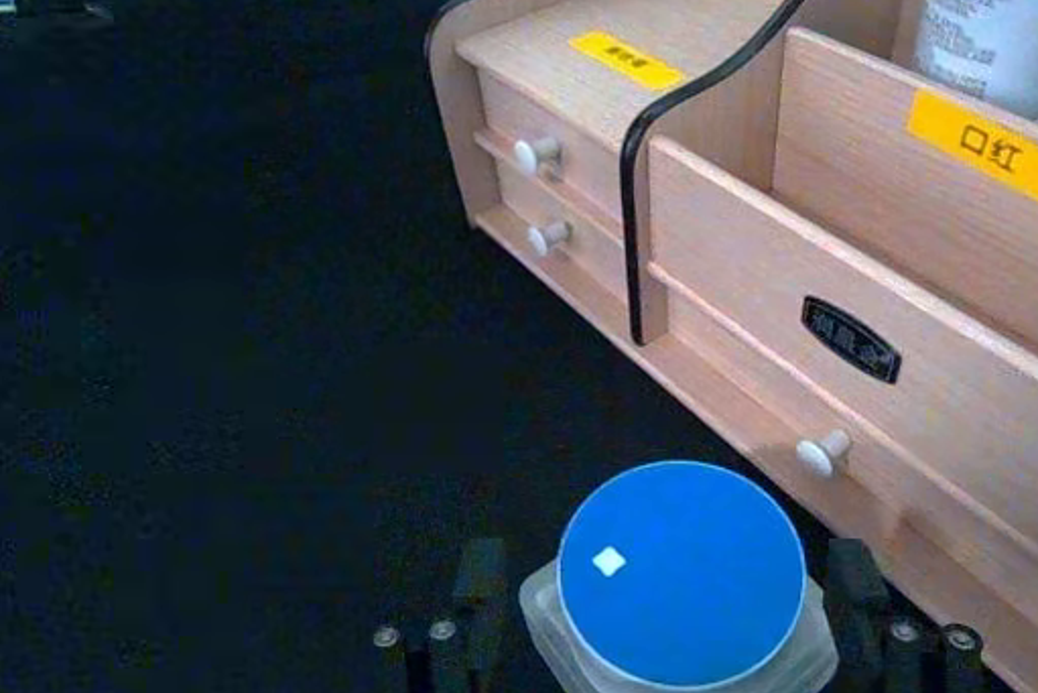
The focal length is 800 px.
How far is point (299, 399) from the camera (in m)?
0.285
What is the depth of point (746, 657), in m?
0.156
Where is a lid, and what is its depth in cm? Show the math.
Pixel: (681, 565)
Edges: (559, 576), (805, 576)
Span in pixels = 805 - 559 = 246 px
Real span: about 5.2 cm
Distance = focal length * real span / span in pixels = 800 * 5.2 / 246 = 16.9 cm
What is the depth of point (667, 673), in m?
0.155
